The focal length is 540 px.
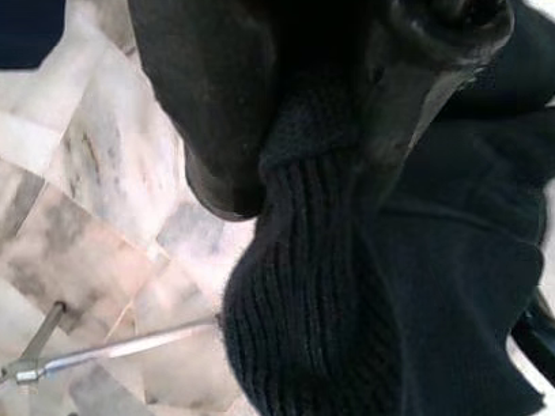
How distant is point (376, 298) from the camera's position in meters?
0.062

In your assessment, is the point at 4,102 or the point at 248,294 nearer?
the point at 248,294

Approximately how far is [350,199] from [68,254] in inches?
47.75

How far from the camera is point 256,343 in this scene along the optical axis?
6.0cm

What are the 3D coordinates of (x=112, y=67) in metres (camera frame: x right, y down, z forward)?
(-0.321, -0.272, 1.066)

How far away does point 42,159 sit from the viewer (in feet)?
3.861

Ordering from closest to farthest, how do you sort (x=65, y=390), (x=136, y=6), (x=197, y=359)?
(x=136, y=6), (x=197, y=359), (x=65, y=390)

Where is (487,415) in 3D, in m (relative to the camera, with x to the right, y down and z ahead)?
(0.048, 0.048, 0.124)

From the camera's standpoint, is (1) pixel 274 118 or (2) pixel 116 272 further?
(2) pixel 116 272

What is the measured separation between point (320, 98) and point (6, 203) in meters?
1.341

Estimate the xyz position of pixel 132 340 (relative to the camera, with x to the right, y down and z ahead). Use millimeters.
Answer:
(-253, 231, 926)

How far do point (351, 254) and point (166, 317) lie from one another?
1.065m

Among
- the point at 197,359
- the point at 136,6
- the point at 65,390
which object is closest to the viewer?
the point at 136,6

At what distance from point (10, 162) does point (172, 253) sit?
0.475 meters

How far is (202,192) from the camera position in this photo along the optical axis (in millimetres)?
89

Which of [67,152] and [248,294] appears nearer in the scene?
[248,294]

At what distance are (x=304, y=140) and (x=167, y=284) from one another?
104.3cm

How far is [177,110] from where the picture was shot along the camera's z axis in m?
0.065

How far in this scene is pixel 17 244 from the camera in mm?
1246

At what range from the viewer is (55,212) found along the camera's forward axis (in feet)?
3.868

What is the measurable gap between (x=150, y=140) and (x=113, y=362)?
1.613ft

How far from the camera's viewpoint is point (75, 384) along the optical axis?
3.994 feet

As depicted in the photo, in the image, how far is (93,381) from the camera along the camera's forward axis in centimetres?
119.2
